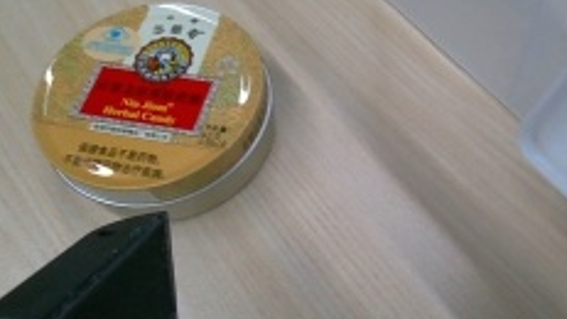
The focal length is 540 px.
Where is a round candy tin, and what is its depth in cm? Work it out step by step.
Location: (153, 94)
Opposite edges: (33, 110), (271, 110)
Span in the image = 271 - 33 = 238 px
True span ~ 7.0 cm
Distance = focal length * true span / span in the image = 540 * 7.0 / 238 = 15.9 cm
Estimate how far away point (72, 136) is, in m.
0.153
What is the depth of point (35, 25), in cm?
20.6
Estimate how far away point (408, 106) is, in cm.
18.4
